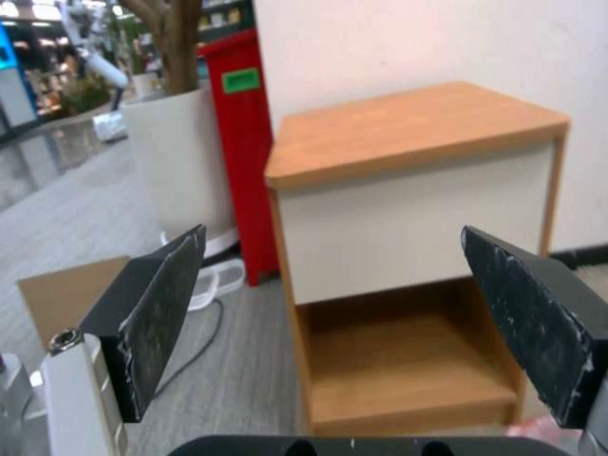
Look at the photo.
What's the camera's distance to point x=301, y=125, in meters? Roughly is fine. 0.60m
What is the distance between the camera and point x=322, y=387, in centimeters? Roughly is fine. 62cm
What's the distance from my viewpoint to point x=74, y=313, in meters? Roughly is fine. 0.85m
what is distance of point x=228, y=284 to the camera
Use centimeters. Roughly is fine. 107cm
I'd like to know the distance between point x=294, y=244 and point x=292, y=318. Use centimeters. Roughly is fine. 10cm
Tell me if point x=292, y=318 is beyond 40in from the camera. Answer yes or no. no
